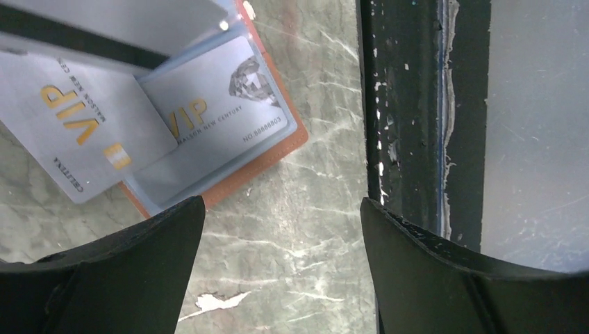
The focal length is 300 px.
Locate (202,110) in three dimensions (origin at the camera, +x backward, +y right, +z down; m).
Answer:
(-0.156, -0.048, -0.030)

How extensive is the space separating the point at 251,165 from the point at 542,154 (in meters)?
0.312

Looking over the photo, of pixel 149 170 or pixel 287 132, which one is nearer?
pixel 149 170

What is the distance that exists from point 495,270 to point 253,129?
132 mm

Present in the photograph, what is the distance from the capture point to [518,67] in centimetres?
26.4

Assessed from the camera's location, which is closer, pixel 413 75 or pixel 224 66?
pixel 224 66

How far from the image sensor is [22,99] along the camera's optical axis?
127mm

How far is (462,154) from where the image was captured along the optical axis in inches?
10.01

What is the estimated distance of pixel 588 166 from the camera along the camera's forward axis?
0.354m

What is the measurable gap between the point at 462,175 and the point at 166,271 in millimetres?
248

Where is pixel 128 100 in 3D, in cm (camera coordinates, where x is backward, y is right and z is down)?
(-14.2, -7.9, -3.2)

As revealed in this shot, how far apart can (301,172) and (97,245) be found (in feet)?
0.431

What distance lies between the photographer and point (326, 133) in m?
0.201

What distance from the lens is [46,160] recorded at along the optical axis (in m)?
0.135

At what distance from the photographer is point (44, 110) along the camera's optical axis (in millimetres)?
131

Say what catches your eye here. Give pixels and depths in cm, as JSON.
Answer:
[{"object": "black frame rail", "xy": [410, 126], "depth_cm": 22.9}]

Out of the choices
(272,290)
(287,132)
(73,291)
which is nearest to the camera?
(73,291)

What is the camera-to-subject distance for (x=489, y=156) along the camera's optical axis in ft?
0.890
